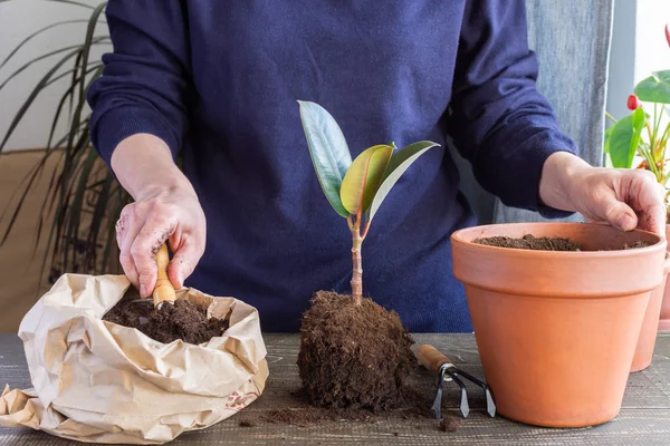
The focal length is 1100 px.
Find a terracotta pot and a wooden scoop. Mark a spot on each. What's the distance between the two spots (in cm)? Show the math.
Terracotta pot: pixel (558, 317), depth: about 97.6 cm
Wooden scoop: pixel (161, 282), depth: about 107.3 cm
Offset in the image plane: about 37.0 cm
Depth offset = 107.3 - 97.6 = 9.7 cm
Total distance = sqrt(offset in the image plane^2 + depth offset^2) = sqrt(37.0^2 + 9.7^2) = 38.3 cm
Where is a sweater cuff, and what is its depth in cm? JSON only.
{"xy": [536, 166], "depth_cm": 129.7}
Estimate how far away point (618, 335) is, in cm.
99.3
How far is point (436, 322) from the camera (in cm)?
145.8
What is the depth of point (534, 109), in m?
1.40
